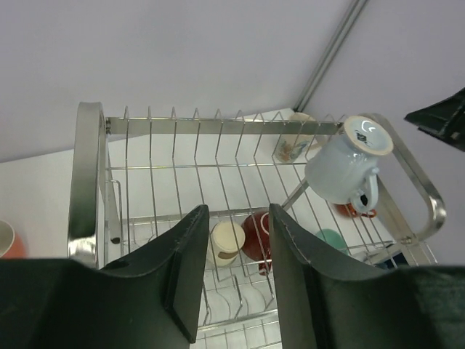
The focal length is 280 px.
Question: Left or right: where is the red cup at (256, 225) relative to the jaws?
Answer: Measured against the claw, the red cup at (256, 225) lies right.

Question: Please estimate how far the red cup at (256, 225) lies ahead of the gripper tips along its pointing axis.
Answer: For the fingertips to be even with the red cup at (256, 225), the arm must advance 0.213 meters.

